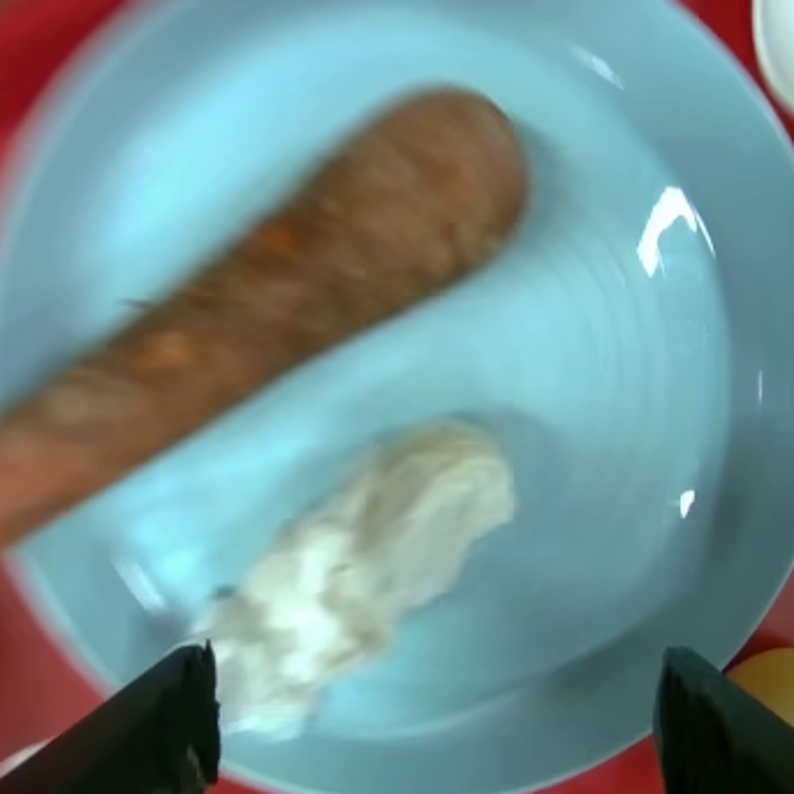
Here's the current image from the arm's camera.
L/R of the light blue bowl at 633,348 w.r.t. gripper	Right.
